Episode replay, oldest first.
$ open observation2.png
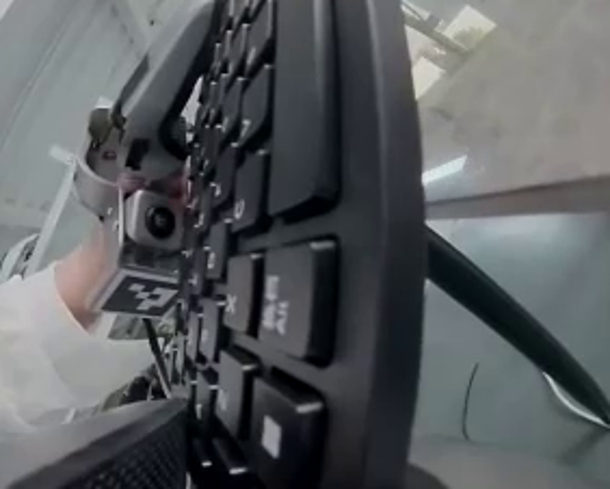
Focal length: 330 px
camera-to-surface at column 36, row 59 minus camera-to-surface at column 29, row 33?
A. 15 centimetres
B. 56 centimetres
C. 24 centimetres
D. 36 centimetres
D. 36 centimetres

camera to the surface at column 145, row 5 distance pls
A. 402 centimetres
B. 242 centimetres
B. 242 centimetres

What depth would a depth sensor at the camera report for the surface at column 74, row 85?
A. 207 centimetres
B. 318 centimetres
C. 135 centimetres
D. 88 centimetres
A. 207 centimetres

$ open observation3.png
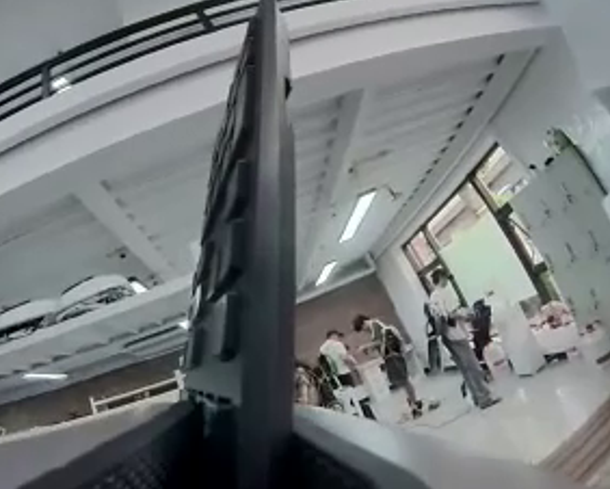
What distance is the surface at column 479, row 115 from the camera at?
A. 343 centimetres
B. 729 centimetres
A. 343 centimetres

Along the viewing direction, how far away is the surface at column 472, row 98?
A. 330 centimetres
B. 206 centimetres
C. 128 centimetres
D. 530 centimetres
A. 330 centimetres

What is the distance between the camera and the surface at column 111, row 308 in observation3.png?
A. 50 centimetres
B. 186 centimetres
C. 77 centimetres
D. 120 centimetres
D. 120 centimetres

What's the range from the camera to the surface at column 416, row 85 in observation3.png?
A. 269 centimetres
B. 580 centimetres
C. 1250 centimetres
A. 269 centimetres

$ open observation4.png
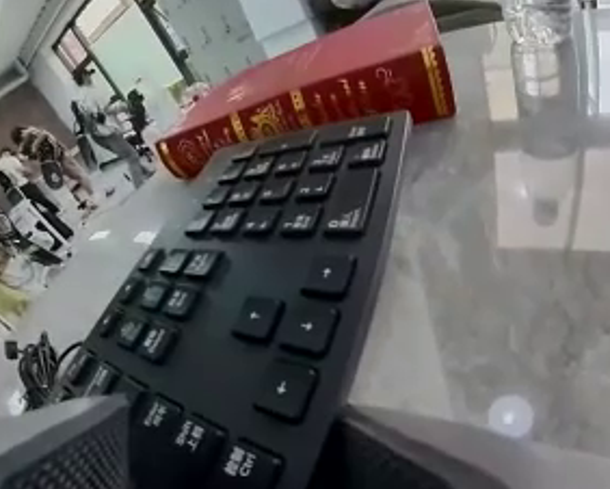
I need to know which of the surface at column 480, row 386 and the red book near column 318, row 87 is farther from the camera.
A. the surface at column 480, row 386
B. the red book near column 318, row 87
B. the red book near column 318, row 87

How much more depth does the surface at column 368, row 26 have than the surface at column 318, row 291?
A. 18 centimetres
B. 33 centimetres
A. 18 centimetres

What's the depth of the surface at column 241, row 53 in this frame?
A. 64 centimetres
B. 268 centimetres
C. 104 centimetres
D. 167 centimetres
B. 268 centimetres

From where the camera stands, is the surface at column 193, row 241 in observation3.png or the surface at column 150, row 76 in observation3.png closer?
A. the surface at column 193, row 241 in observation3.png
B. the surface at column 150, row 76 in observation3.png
B. the surface at column 150, row 76 in observation3.png

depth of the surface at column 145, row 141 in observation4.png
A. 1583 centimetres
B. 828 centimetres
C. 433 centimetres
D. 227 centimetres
C. 433 centimetres

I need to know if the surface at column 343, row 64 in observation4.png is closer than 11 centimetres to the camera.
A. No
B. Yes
A. No

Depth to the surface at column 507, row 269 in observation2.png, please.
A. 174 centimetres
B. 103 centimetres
B. 103 centimetres

